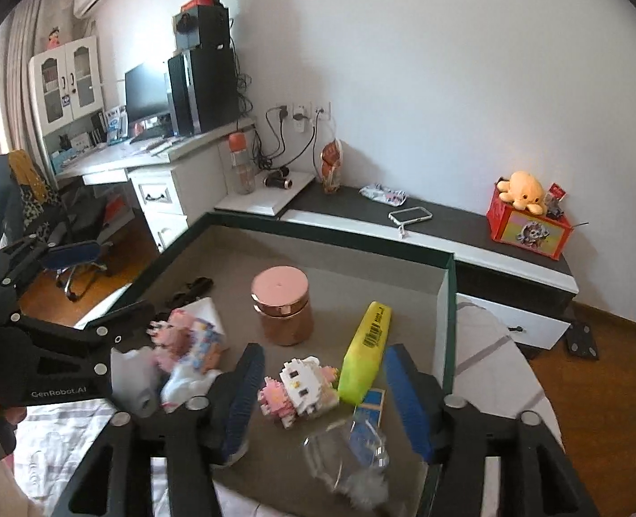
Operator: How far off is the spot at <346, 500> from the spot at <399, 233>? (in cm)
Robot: 85.2 cm
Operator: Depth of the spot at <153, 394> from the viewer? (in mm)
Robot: 161 mm
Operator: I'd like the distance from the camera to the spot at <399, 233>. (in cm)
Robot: 90.1 cm
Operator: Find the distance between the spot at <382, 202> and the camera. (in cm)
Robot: 107.1 cm
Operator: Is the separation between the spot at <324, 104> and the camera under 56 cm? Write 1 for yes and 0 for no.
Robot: 0
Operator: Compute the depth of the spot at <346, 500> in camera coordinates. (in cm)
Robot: 12.4 cm
